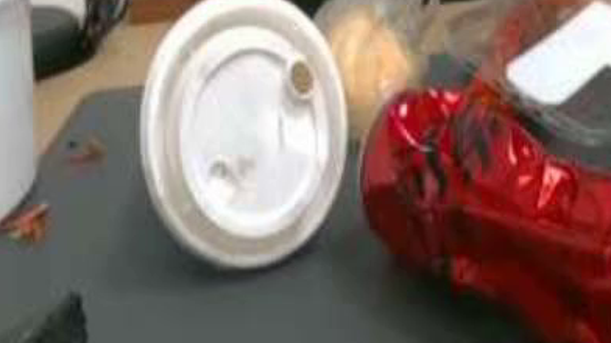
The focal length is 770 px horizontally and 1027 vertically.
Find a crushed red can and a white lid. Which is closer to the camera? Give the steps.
Crushed red can: pixel (599, 258), depth ≈ 23.0 cm
White lid: pixel (240, 109), depth ≈ 31.8 cm
Compare the depths: 23.0 < 31.8
Closer to the camera: crushed red can
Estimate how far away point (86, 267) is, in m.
0.358
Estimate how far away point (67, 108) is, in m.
0.557
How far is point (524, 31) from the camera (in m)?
0.448
